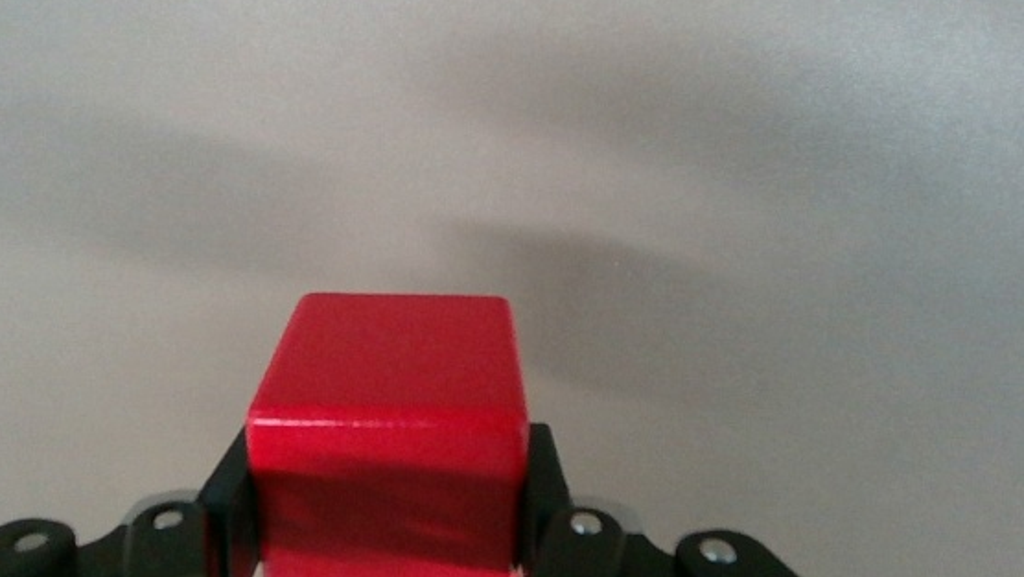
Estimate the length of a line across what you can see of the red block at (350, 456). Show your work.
Physical size: about 4.8 cm
Opposite edges: (248, 454), (524, 462)
Size in the image = sqrt((524 - 248)^2 + (462 - 454)^2) = 276 px
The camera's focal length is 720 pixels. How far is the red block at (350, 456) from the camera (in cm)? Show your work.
Depth = focal length * physical size / size in the image = 720 * 4.8 / 276 = 12.5 cm
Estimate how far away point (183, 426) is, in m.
0.32
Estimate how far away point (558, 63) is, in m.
0.26
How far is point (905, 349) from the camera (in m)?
0.28
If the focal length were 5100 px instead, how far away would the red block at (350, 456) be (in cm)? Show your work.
Depth = focal length * physical size / size in the image = 5100 * 4.8 / 276 = 88.7 cm
